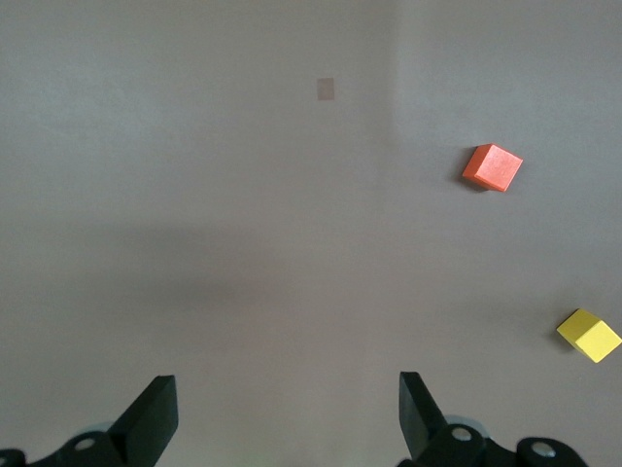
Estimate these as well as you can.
**Question:** How far off is pixel (375,63) from whoever took this picture?
A. 52.7 cm
B. 29.2 cm
C. 16.2 cm
**Answer:** A.

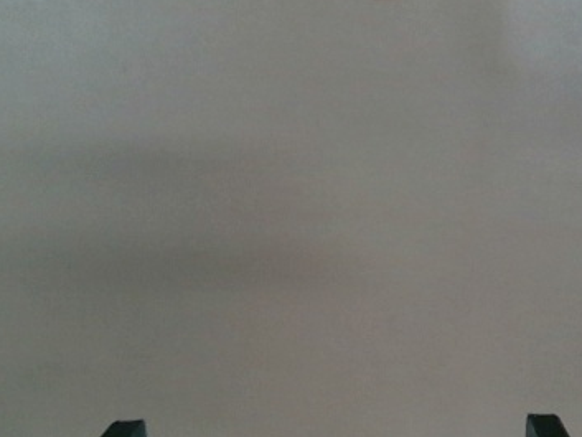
**Question:** How far off is pixel (472,230) from whoever took this picture?
A. 55.0 cm
B. 37.8 cm
**Answer:** A.

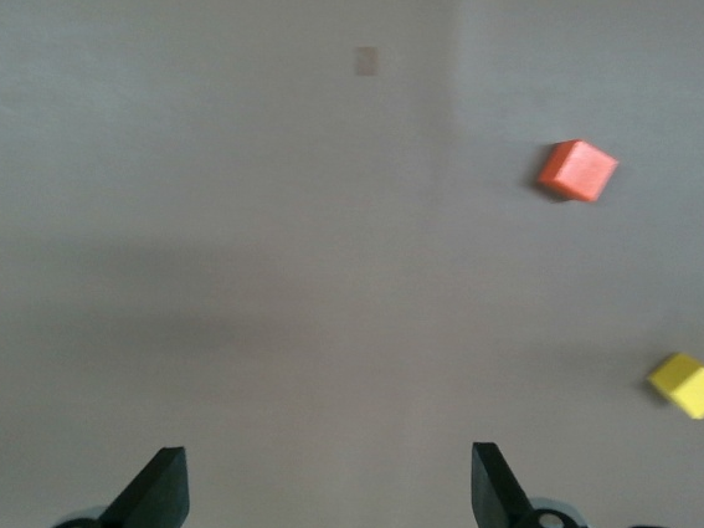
**Question:** How far off is pixel (188,225) from whoever took this picture?
A. 32.7 cm
B. 55.6 cm
**Answer:** B.

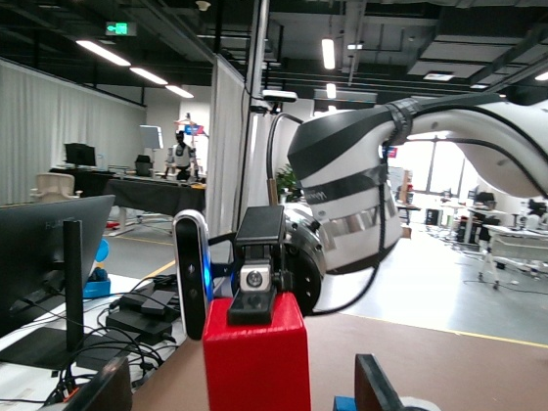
**Question:** How far off is pixel (151,328) from whoever took this picture?
A. 105.3 cm
B. 66.8 cm
**Answer:** A.

